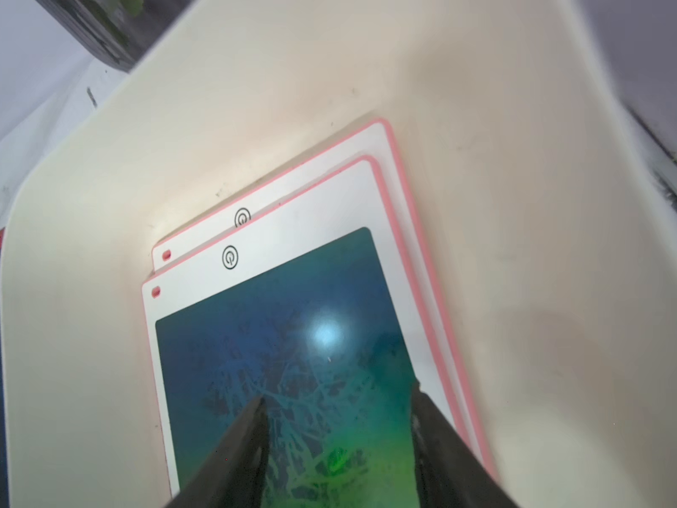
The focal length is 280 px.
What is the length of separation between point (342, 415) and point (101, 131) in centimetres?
18.7

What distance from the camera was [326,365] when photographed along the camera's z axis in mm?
158

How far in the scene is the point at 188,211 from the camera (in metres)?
0.191

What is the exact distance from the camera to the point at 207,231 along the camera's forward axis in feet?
0.591

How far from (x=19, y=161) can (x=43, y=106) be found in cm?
5.3

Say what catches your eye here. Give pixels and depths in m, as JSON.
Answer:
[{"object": "writing tablet", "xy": [286, 330], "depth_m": 0.163}]

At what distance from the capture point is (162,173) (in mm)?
176

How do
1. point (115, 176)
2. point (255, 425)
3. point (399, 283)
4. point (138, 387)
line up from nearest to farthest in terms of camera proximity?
point (255, 425), point (399, 283), point (115, 176), point (138, 387)

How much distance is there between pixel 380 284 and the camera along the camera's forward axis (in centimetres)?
14.8

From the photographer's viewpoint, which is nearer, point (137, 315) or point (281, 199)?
point (281, 199)

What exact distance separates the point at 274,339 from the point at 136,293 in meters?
0.114

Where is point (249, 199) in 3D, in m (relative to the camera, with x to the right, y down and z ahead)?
(-0.053, -0.031, 0.171)

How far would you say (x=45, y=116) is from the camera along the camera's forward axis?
26.2 centimetres

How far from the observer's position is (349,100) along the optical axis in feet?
0.513

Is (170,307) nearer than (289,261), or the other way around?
(289,261)

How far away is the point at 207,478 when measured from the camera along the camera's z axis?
0.063 m

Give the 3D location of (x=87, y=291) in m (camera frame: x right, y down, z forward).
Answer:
(-0.161, 0.023, 0.181)

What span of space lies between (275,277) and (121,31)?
193mm
